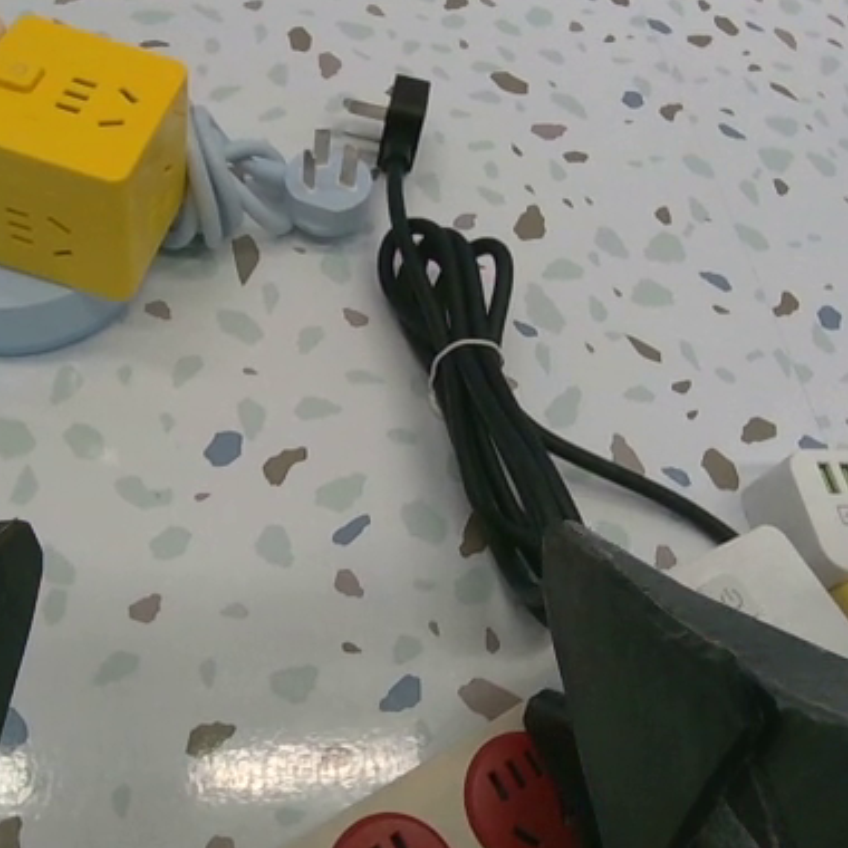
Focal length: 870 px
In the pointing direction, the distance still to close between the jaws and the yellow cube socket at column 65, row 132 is 5.9 in.
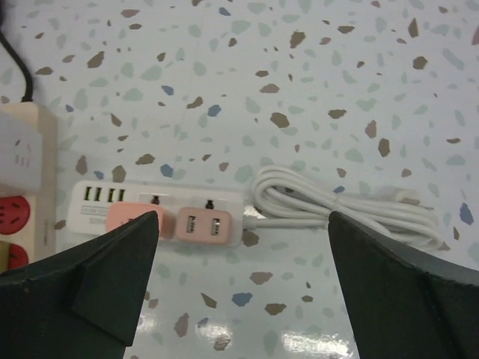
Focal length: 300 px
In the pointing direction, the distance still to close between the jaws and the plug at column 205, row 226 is 1.4 in.
